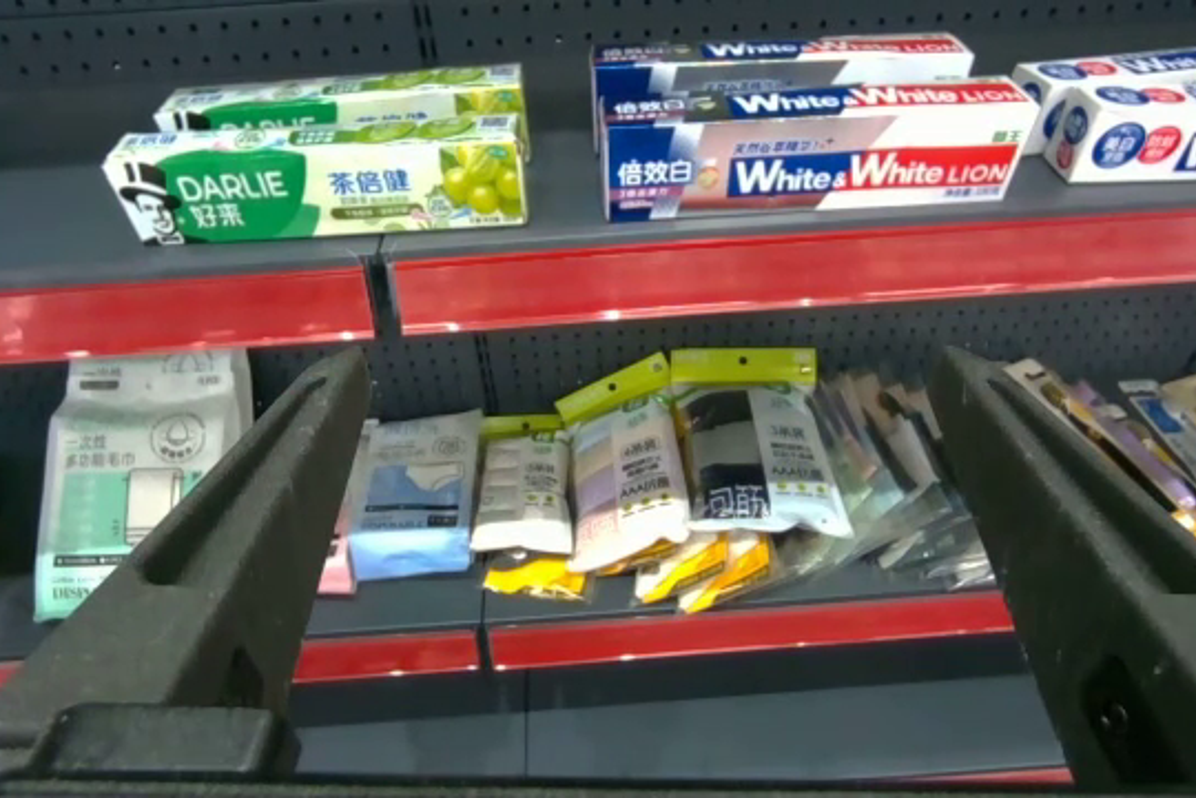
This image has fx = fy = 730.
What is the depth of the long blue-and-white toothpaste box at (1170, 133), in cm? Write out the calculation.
Actual size ≈ 5.2 cm
Opposite edges: (1170, 88), (1172, 181)
Size in the image = sqrt((1172 - 1170)^2 + (181 - 88)^2) = 93 px
Distance = focal length * actual size / size in the image = 730 * 5.2 / 93 = 40.8 cm
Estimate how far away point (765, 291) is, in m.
0.396
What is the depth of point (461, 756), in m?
0.942
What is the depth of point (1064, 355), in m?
0.892
